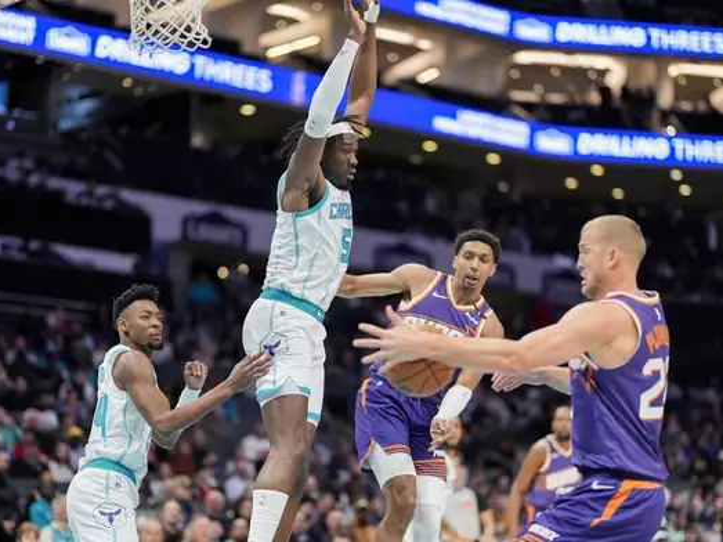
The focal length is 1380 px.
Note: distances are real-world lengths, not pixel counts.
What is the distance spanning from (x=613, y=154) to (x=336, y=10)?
755cm

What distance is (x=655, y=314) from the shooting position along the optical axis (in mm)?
6614

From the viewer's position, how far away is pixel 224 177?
2888 centimetres

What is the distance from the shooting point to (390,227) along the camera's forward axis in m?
31.2

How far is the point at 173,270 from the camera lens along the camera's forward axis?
28.0 metres

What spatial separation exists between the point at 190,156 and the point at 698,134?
42.8ft

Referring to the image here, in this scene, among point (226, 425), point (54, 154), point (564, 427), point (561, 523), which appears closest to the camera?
point (561, 523)

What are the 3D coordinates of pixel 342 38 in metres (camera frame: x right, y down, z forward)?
(-0.47, -5.70, 33.84)

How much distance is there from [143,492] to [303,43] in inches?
758

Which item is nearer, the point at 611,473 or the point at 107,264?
the point at 611,473

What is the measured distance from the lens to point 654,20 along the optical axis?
116ft

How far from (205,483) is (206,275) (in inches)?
440

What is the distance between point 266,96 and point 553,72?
1349 centimetres

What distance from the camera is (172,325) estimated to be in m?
24.6

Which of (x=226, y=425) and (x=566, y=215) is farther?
(x=566, y=215)

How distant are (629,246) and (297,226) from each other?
221 cm

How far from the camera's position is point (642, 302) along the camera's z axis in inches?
260

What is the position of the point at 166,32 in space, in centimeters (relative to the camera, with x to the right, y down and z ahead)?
(-139, -170, 986)

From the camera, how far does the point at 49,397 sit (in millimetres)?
18995

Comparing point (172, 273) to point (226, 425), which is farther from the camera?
point (172, 273)

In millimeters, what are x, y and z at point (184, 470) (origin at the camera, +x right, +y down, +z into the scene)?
(-2392, 2700, 18683)

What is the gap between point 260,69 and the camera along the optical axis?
90.6ft

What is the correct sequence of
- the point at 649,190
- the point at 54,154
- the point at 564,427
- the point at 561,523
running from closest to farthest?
the point at 561,523, the point at 564,427, the point at 54,154, the point at 649,190
